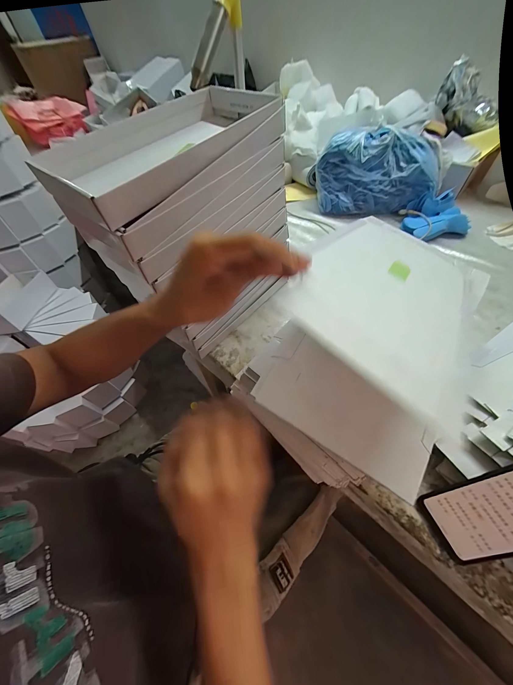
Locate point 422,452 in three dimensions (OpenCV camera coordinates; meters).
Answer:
(0.190, 0.126, 0.276)

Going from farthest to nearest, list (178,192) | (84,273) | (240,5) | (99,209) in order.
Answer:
(84,273), (240,5), (178,192), (99,209)

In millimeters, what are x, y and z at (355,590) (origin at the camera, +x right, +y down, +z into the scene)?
(323, 809, 783)

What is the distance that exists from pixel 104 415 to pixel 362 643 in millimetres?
1180

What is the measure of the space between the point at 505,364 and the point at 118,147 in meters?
0.676

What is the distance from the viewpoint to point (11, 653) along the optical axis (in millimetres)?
137

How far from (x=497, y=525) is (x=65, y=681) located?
41.8 centimetres

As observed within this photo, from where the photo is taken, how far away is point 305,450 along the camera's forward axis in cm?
31.9

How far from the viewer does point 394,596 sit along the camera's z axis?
0.770 m

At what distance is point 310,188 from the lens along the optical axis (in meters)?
0.825

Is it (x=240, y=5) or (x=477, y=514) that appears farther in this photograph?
(x=240, y=5)

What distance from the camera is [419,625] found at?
729mm

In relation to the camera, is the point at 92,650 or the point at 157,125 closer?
the point at 92,650

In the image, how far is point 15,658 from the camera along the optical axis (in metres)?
0.137

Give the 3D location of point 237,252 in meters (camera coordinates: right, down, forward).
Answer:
(-0.015, -0.071, 0.190)

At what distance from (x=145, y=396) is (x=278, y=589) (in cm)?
101.1

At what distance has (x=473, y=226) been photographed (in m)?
0.680

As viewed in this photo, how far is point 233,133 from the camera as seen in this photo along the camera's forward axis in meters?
0.288

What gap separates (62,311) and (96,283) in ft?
1.414

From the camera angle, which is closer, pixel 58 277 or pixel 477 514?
pixel 477 514

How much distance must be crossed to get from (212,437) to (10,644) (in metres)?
0.155

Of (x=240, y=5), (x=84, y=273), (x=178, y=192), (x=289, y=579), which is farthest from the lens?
(x=84, y=273)

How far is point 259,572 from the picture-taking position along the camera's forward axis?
0.398 metres
